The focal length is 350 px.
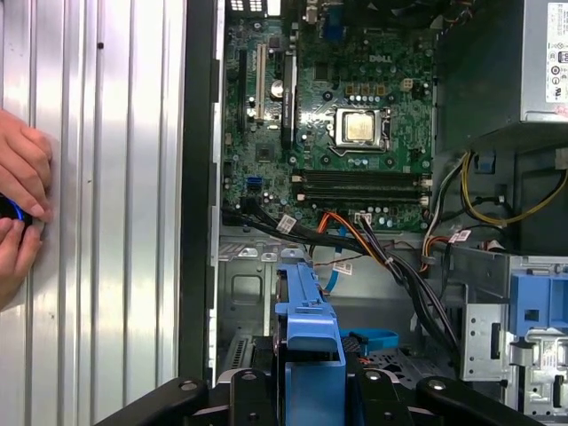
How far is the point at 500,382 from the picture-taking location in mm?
279

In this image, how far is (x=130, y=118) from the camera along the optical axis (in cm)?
43.0

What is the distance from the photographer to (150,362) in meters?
0.428

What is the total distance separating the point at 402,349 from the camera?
0.435 metres

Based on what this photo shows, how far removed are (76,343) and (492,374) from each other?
447 millimetres

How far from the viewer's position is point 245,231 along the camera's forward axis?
0.417 metres

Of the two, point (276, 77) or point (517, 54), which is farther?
point (276, 77)

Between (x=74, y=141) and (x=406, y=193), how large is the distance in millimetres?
407

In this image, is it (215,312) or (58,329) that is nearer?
(215,312)

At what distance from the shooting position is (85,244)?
42.8cm

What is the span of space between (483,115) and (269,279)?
0.943 ft

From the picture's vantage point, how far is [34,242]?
404 millimetres

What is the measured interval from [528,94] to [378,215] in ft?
0.612

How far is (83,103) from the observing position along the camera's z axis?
43.0 centimetres

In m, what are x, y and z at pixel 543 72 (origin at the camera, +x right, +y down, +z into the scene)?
(0.207, -0.115, 0.275)

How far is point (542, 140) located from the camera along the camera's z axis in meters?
0.336

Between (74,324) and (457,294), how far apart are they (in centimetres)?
43.9

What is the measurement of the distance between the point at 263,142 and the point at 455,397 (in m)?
0.353

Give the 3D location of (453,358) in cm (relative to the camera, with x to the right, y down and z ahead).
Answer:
(14.5, 11.9, 29.3)

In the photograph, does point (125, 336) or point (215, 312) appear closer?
point (215, 312)

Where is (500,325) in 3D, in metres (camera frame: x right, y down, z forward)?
(0.171, 0.084, 0.272)
